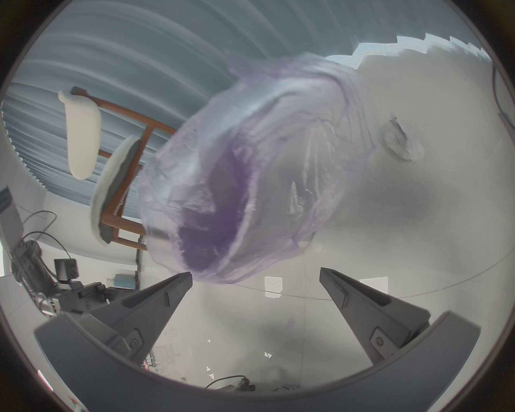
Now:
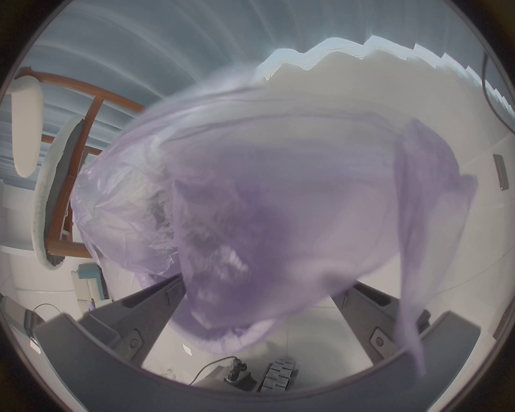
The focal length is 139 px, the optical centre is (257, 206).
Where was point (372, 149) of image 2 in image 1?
[369, 140]
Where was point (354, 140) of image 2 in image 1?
[353, 136]
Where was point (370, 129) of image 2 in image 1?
[366, 125]
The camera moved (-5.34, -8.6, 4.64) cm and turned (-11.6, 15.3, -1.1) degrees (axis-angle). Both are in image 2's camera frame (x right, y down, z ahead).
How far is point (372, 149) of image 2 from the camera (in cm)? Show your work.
In image 1: (369, 140)
Lens distortion: too large to triangulate
Estimated depth ~ 24.6 cm
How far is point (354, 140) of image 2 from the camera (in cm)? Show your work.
In image 1: (353, 136)
Lens distortion: too large to triangulate
Estimated depth ~ 26.6 cm
